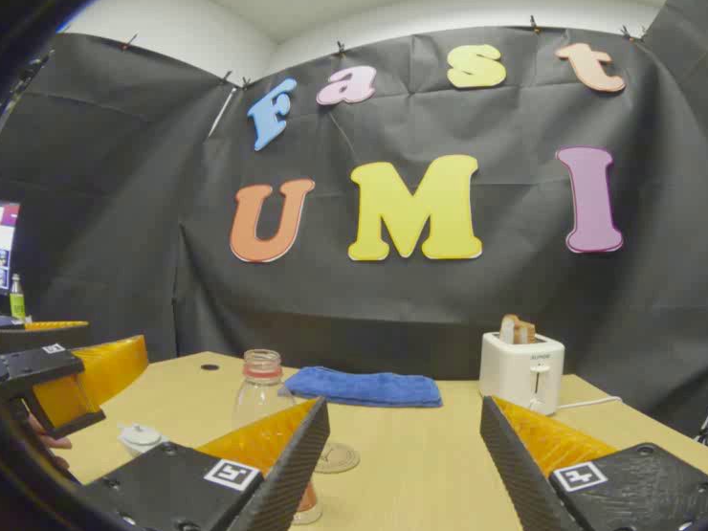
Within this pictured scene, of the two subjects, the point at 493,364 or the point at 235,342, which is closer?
the point at 493,364

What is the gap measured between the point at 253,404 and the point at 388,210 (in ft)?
2.173

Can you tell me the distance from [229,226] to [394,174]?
0.619m

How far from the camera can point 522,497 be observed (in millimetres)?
61

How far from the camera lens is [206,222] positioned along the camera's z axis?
110.4 cm

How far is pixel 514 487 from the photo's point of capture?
0.234 ft

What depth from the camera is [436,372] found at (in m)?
0.685

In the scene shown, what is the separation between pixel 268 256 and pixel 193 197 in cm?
59.2

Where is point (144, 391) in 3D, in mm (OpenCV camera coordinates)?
(-474, 291, 519)

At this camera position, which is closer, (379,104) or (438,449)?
(438,449)

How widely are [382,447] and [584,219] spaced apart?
0.614 m

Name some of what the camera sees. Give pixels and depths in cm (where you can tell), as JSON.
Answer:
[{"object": "bottle", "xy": [261, 387], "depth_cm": 19.8}, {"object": "coaster", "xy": [337, 457], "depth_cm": 36.0}, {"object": "teapot", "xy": [141, 437]}]

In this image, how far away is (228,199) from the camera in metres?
1.112

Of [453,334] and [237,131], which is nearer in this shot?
[453,334]

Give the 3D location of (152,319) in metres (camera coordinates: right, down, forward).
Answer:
(-0.763, 0.202, 0.983)

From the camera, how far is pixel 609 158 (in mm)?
500

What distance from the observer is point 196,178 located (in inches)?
47.88

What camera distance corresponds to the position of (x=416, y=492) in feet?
0.867
